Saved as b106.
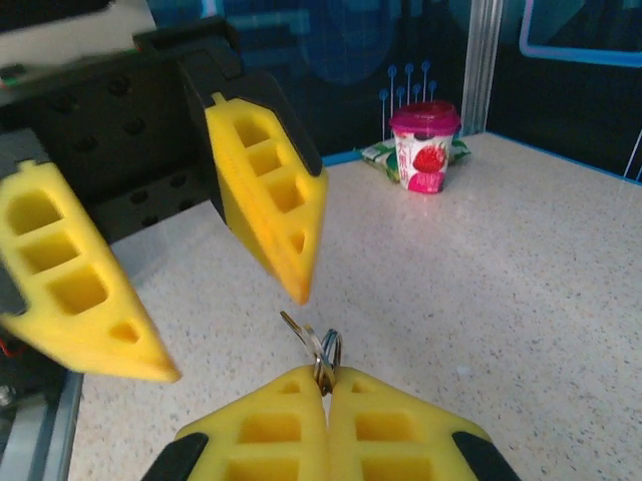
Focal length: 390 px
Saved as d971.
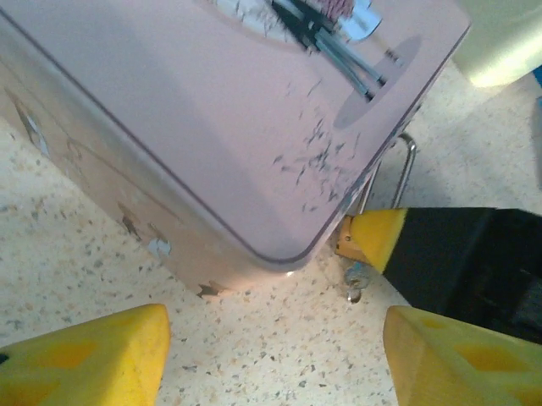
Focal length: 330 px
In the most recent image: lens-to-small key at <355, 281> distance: 20.8 cm.
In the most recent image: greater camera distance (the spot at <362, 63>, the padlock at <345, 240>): The padlock at <345, 240>.
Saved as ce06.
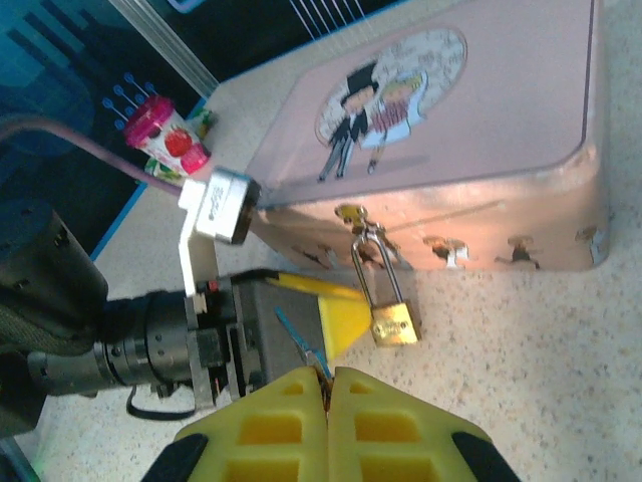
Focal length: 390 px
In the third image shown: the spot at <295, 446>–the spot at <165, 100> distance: 61.8 cm.
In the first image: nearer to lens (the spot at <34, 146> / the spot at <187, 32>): The spot at <34, 146>.
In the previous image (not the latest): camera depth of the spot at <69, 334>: 7.2 cm.
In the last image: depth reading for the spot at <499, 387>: 20.7 cm.
